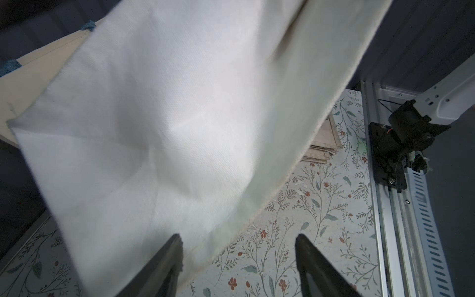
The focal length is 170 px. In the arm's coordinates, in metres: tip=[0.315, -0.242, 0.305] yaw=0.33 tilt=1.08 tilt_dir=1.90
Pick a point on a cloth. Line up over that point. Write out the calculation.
Cloth: at (160, 136)
Where the gripper would land: (239, 263)
Gap right in the image ≈ -0.051 m
Gap up in the image ≈ 0.057 m
Image right, in the arm's axes = (cos(yaw), sin(yaw)) = (cos(0.33), sin(0.33)) = (0.946, 0.324)
Image up, in the arm's axes = (-sin(yaw), cos(yaw)) = (-0.324, 0.946)
Move = gap right × image right + gap up × image up = -0.051 × (0.946, 0.324) + 0.057 × (-0.324, 0.946) = (-0.067, 0.037) m
New position = tip + move = (0.315, -0.242) + (-0.067, 0.037) = (0.248, -0.205) m
Distance to move = √((-0.067)² + 0.037²) = 0.077 m
Lined up to begin with (within 0.02 m)? 0.077 ≥ 0.02, so no
